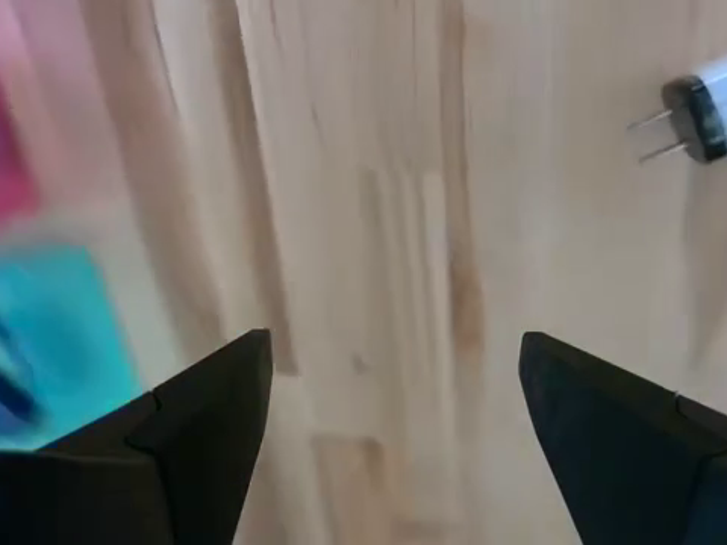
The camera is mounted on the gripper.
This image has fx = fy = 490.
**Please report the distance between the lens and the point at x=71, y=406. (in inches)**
13.9

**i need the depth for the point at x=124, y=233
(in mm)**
282

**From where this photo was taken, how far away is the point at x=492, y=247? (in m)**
0.223

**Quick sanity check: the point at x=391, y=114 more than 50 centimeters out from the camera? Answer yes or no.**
no

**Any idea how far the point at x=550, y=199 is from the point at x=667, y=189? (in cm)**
4.3

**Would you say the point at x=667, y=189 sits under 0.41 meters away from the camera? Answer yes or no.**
yes

